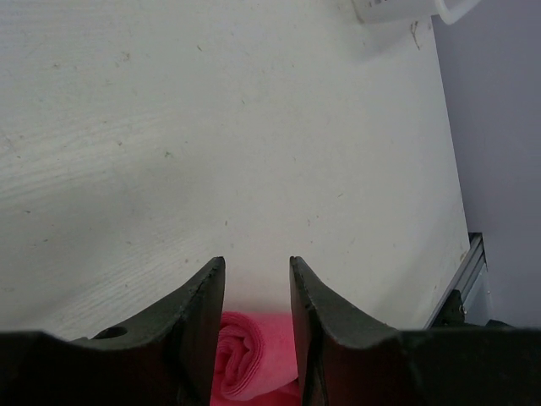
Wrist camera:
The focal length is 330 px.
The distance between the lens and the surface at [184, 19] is 24.4 centimeters.
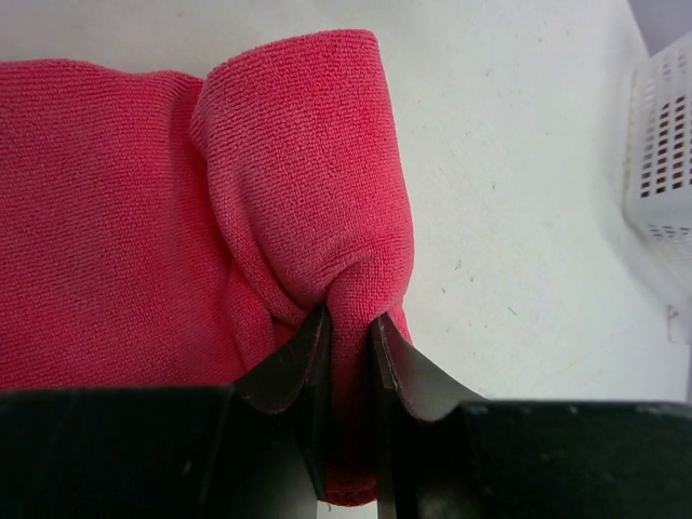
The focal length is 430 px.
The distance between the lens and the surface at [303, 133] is 12.1 centimeters.
